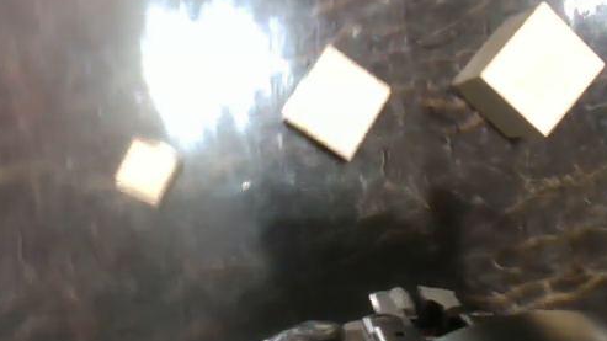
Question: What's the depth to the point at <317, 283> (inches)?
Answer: 15.9 inches

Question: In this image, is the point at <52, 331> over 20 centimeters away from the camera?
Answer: yes

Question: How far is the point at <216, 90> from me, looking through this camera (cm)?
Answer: 39.2 centimeters

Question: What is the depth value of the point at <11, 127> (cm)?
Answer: 38.0 centimeters

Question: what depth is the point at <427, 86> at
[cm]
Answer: 40.5 centimeters

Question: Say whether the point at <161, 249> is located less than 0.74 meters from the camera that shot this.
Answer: yes

